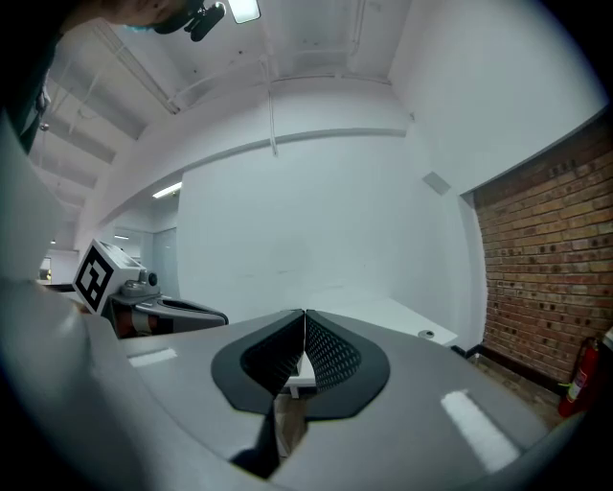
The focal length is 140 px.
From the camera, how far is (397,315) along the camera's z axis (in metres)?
0.630

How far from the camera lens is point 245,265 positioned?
100.5 centimetres

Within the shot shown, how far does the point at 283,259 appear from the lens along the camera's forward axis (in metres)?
0.991

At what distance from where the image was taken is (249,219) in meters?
1.043

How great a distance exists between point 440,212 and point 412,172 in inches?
16.33

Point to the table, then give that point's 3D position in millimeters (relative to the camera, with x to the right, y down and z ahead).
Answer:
(383,311), at (436, 405, 728)

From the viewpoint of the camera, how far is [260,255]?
1.005 meters

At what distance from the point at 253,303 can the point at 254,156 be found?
1.195 m

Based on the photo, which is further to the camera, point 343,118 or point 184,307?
point 343,118

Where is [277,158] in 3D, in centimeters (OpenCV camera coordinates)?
(-25.1, -67.9, 109.1)

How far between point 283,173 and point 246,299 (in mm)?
1005

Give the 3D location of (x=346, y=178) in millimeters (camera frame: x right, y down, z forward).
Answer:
(293, -471, 1031)

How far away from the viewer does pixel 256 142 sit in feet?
3.529

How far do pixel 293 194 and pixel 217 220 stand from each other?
0.653 meters

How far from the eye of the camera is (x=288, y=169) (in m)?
1.071

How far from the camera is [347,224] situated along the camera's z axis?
3.247 feet

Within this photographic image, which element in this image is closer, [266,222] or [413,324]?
[413,324]

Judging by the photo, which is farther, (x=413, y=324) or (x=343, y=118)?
(x=343, y=118)
